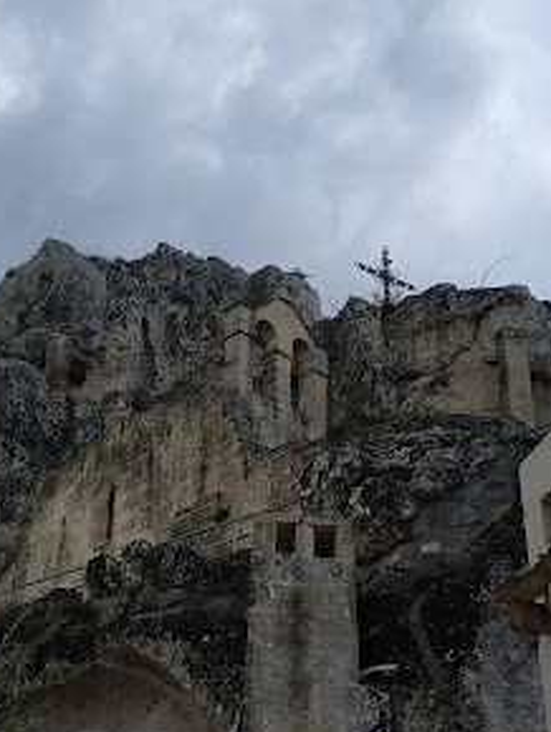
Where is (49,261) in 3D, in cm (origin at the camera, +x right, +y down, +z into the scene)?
(-635, -291, 3160)

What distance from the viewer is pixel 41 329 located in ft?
97.5

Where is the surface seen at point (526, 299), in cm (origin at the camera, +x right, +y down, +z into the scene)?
(627, -162, 2892)

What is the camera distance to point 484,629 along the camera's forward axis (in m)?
10.7

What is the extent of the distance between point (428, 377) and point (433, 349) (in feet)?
2.98

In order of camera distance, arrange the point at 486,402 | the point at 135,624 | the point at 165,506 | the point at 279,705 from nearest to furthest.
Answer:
the point at 279,705, the point at 135,624, the point at 165,506, the point at 486,402

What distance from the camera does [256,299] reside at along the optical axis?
30.3m

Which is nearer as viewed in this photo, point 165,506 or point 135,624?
point 135,624

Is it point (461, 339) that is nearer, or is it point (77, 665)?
point (77, 665)

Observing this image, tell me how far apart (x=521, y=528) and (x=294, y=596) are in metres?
2.71

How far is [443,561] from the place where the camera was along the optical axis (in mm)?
11370

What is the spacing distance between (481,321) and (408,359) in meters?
2.05

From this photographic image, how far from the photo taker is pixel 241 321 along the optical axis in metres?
27.5

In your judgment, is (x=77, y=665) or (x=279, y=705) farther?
(x=77, y=665)

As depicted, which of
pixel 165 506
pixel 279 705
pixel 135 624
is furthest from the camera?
pixel 165 506

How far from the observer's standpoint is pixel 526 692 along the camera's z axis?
404 inches

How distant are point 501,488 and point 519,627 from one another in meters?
6.19

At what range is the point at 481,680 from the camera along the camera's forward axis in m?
10.3

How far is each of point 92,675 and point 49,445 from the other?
15.0 metres

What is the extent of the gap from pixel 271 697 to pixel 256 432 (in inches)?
502

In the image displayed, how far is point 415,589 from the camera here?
11.1 metres

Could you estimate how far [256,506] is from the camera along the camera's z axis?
20.5 metres

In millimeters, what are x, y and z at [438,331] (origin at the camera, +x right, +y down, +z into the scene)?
(4174, -834, 29492)
